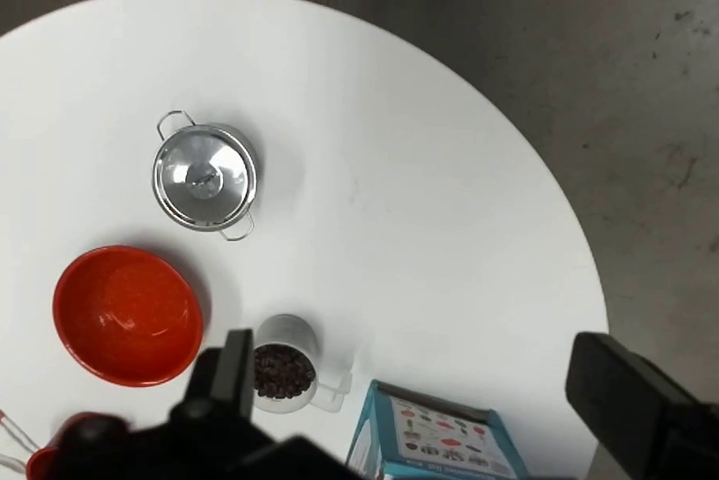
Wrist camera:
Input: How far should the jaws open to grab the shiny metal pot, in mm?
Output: about 98 millimetres
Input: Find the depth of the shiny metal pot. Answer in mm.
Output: about 534 millimetres
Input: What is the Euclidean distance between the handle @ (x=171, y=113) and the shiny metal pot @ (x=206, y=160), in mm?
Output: about 91 millimetres
